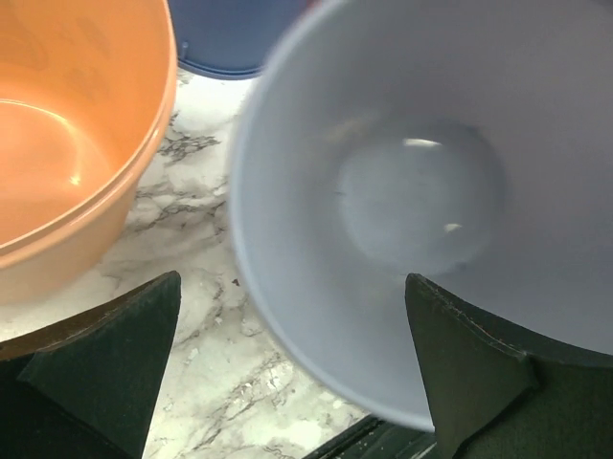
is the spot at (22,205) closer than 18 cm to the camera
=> Nope
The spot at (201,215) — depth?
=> It's 42.4 cm away.
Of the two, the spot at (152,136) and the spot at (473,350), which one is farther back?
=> Probably the spot at (152,136).
